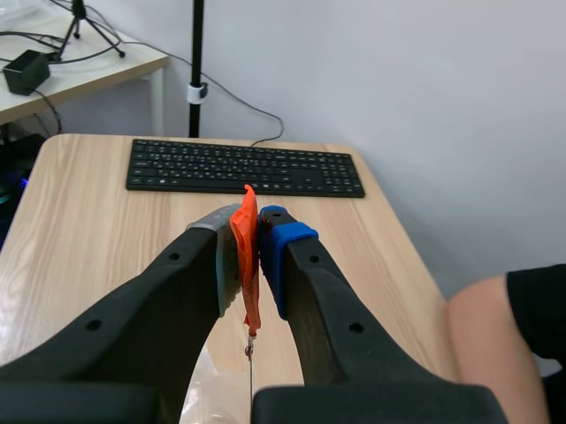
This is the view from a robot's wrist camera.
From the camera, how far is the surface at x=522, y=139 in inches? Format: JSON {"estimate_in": 23.6}
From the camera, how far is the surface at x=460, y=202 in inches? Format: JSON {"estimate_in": 28.3}
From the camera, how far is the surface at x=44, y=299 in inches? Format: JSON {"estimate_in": 15.7}
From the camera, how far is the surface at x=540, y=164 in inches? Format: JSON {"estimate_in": 23.9}
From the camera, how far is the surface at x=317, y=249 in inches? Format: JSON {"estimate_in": 3.7}
